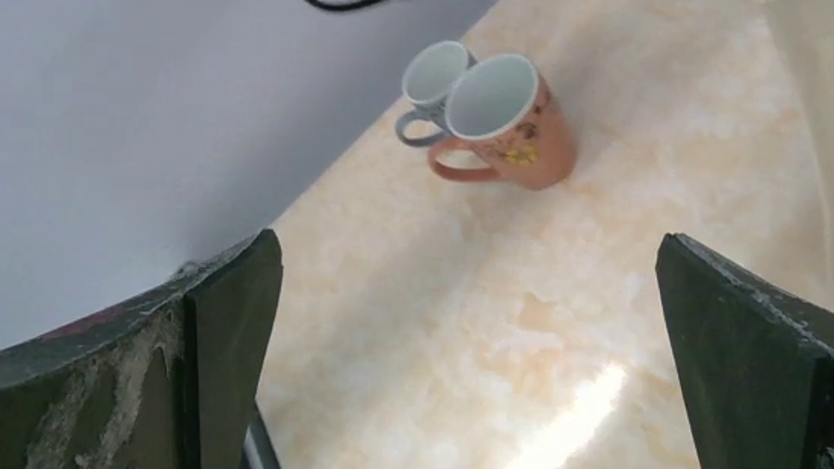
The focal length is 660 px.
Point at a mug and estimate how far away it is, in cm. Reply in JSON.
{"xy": [507, 122], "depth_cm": 52.5}
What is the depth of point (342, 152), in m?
0.802
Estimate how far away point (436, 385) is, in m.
0.515
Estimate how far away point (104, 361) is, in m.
0.079
